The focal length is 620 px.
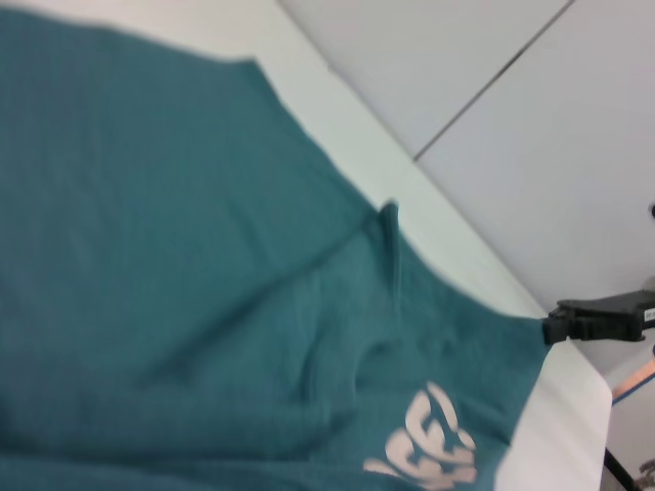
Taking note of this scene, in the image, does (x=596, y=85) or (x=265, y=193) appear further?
(x=596, y=85)

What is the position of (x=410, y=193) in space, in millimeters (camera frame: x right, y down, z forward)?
(116, -73, 808)

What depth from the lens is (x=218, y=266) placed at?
15.33 inches

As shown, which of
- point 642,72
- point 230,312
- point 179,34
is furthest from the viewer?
point 642,72

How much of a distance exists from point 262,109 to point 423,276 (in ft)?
0.757

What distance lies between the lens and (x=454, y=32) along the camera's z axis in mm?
903

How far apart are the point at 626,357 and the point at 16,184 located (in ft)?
2.644

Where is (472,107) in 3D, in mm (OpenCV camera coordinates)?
(218, -205, 905)

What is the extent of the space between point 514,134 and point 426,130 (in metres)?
0.127

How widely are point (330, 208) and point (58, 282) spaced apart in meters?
0.311

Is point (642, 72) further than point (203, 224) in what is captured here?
Yes

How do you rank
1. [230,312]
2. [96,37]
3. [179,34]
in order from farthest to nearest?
1. [179,34]
2. [96,37]
3. [230,312]

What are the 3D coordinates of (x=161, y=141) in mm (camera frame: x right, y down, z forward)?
(-112, -76, 438)

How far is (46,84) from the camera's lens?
0.387 metres

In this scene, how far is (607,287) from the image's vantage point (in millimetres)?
857

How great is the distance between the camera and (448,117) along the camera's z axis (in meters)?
0.921

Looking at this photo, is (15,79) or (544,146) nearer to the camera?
(15,79)

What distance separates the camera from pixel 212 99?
0.549 m

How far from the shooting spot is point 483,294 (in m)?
0.730

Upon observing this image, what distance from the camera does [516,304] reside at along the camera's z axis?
31.42 inches

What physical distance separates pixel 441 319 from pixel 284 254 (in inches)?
7.86

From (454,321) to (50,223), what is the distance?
399 millimetres

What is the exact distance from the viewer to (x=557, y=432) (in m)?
0.601
